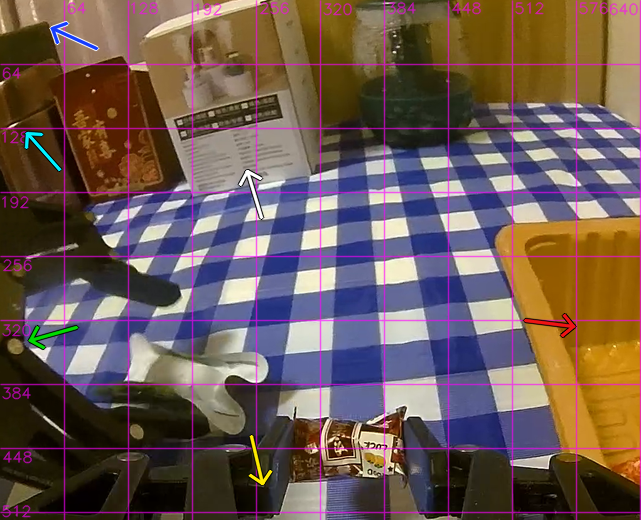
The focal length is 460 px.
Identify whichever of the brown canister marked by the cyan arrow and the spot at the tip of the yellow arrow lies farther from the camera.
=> the brown canister marked by the cyan arrow
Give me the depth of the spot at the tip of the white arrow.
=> ~0.472 m
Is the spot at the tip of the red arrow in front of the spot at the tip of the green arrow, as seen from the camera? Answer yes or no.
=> yes
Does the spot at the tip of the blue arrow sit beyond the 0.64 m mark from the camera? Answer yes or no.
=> yes
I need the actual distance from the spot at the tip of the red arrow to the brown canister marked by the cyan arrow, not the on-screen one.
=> ~0.573 m
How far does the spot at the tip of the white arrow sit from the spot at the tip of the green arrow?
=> ~0.264 m
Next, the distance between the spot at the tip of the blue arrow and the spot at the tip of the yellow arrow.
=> ~1.657 m
